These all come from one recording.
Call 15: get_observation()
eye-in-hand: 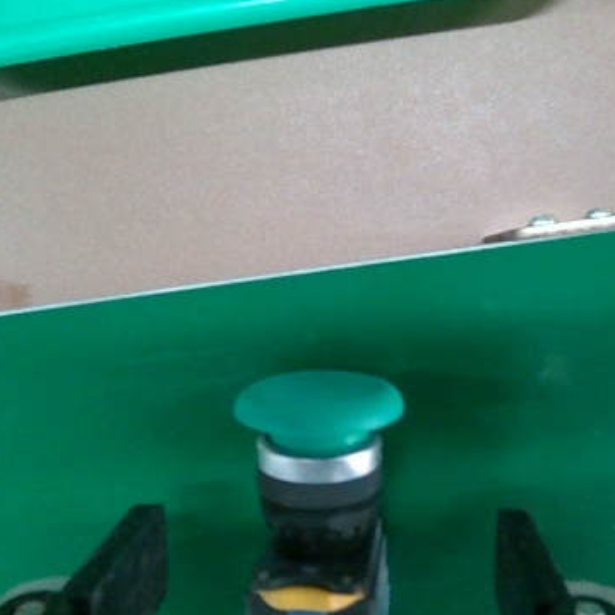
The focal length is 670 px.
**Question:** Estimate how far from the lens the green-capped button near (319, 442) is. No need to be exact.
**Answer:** around 136 mm

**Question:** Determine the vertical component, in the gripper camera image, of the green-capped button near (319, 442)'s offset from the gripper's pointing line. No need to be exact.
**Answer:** 32 mm up

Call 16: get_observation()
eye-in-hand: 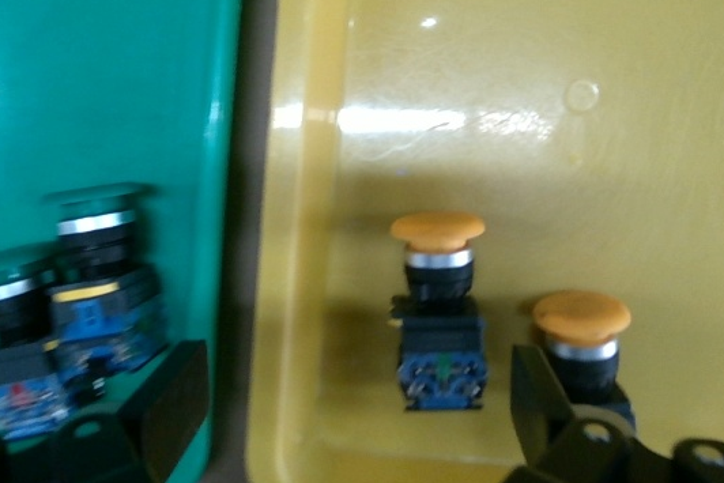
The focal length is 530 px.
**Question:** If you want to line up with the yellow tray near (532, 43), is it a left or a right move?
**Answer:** right

